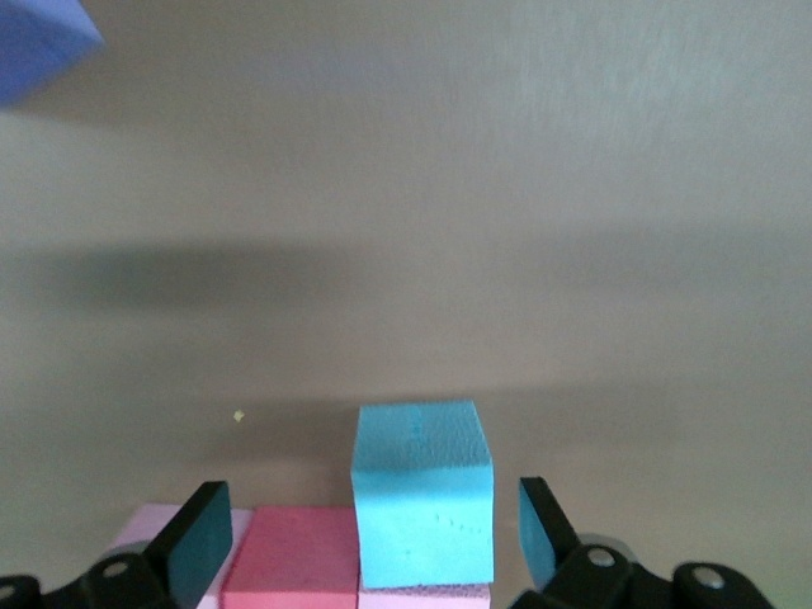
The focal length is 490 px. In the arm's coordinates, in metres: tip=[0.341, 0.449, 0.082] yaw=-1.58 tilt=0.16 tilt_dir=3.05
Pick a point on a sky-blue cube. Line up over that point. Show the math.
Sky-blue cube: at (419, 490)
Going straight down, the gripper lands at: (387, 381)
Offset right in the picture ≈ 0.014 m
Offset up in the picture ≈ -0.018 m
Picture right, in the arm's axes = (cos(yaw), sin(yaw)) = (cos(-1.58), sin(-1.58)) = (-0.009, -1.000)
Picture up, in the arm's axes = (-sin(yaw), cos(yaw)) = (1.000, -0.009)
Move = offset right × picture right + offset up × picture up = 0.014 × (-0.009, -1.000) + (-0.018) × (1.000, -0.009) = (-0.018, -0.014) m
Goal = tip + move = (0.341, 0.449) + (-0.018, -0.014) = (0.323, 0.435) m
Length of the move = √((-0.018)² + (-0.014)²) = 0.023 m
Lined up before the move (within 0.02 m)? 0.023 ≥ 0.02, so no
